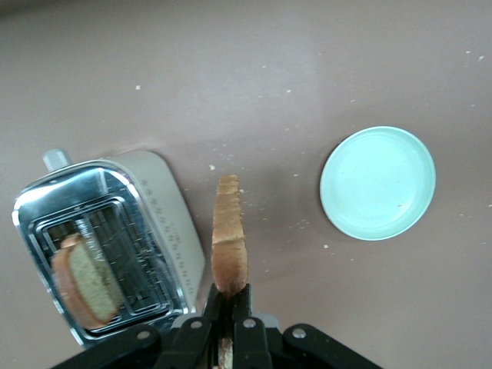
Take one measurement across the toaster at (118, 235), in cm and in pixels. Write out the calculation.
Real span: about 21.4 cm
Opposite edges: (39, 274), (184, 203)
Span in the image = sqrt((184 - 39)^2 + (274 - 203)^2) = 161 px
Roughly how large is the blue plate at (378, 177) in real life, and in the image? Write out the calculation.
Real span: about 19.9 cm
Opposite edges: (335, 225), (420, 140)
Span in the image = sqrt((420 - 335)^2 + (225 - 140)^2) = 120 px
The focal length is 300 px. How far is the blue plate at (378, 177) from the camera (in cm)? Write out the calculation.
Distance = focal length * real span / span in the image = 300 * 19.9 / 120 = 49.8 cm
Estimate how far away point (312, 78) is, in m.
0.488
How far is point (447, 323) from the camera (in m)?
0.587
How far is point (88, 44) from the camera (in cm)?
46.8
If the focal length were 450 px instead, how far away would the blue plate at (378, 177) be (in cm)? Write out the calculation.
Distance = focal length * real span / span in the image = 450 * 19.9 / 120 = 74.6 cm
